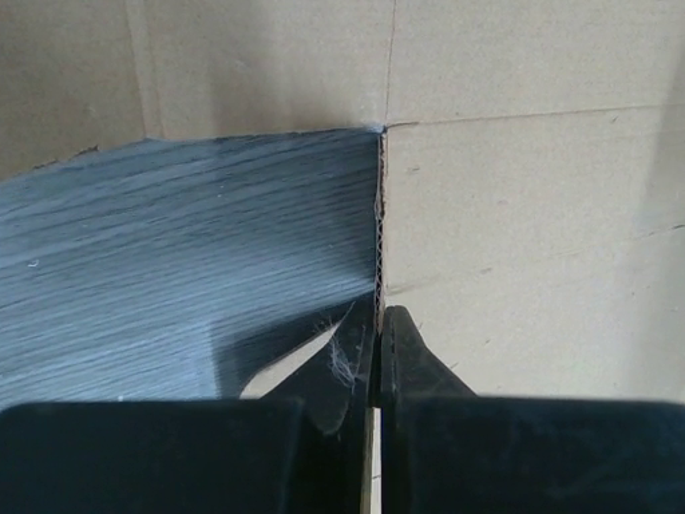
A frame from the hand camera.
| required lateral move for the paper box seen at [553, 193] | right |
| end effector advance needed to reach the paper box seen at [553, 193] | 0.060 meters |
